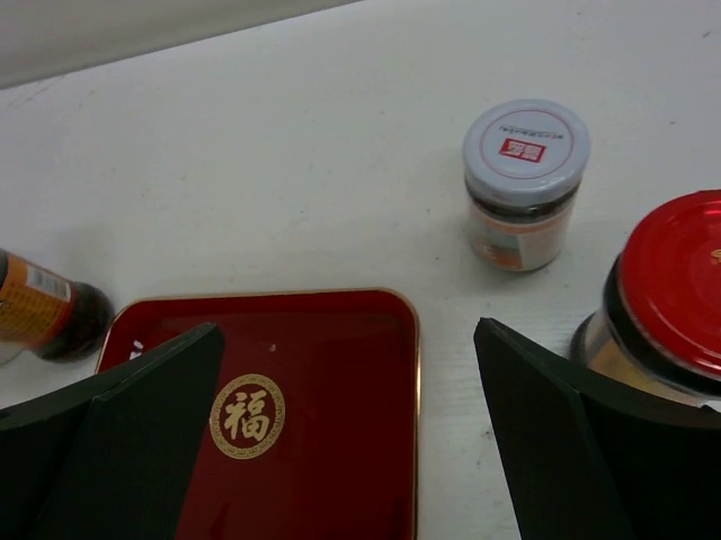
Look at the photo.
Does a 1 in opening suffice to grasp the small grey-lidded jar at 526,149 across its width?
no
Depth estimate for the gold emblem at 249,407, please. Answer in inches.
12 in
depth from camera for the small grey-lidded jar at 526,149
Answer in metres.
0.22 m
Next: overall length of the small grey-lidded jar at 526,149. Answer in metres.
0.10 m
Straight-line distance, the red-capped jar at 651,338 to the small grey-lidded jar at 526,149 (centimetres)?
12 cm
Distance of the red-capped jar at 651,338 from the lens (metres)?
0.14 m
